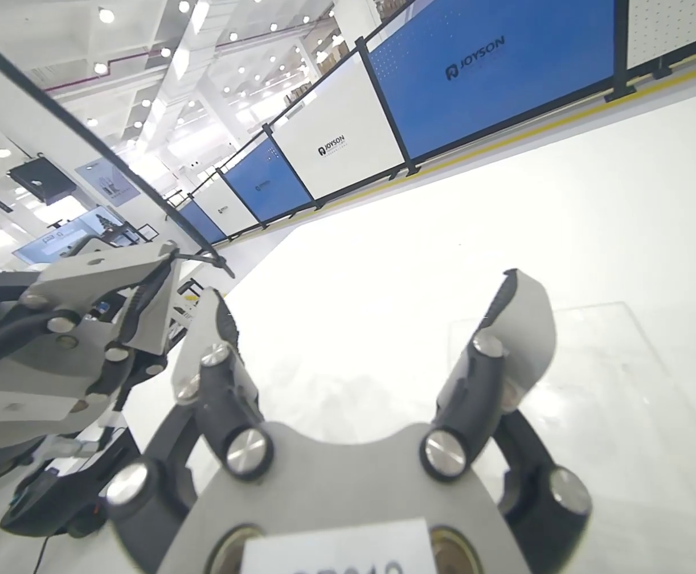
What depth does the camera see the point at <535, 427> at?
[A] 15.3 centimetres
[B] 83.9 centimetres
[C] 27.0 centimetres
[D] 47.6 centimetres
A

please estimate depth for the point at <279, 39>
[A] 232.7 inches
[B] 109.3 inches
A

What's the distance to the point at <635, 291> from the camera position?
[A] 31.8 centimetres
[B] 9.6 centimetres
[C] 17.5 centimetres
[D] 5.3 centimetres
C

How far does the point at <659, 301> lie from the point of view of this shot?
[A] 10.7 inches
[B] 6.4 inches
B

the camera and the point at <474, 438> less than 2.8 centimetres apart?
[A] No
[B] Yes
A

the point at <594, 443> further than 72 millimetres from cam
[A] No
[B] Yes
B

